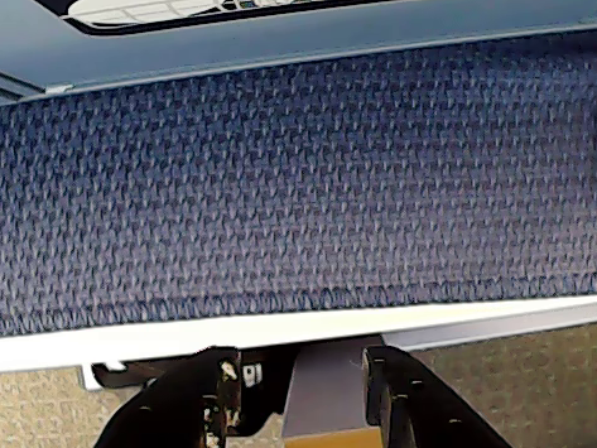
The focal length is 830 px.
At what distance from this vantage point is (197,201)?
382 mm

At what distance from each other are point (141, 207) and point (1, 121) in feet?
0.255

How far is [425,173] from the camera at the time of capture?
381mm

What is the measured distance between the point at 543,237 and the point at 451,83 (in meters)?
0.084

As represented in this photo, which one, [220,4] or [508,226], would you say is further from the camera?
[508,226]

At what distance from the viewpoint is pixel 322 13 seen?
0.305m

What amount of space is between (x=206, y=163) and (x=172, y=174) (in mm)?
17

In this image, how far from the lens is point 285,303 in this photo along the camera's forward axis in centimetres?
38.6

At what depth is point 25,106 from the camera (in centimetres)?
37.9

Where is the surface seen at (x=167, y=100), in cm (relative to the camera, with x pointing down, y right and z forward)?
(-5.7, -6.0, 37.8)

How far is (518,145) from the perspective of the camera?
0.380 m

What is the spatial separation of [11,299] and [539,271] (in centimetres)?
25.0

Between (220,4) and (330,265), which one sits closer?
(220,4)

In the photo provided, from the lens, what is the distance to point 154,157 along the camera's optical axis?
14.99 inches

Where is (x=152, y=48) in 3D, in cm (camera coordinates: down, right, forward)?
(-7.0, -5.8, 32.4)

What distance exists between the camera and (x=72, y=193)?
0.383 meters

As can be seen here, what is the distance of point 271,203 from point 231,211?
19 millimetres

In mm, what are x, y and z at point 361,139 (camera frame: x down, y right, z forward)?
(-39, 29, 379)

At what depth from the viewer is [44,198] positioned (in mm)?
383

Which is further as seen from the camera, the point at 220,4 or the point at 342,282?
the point at 342,282

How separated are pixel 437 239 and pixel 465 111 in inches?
2.36
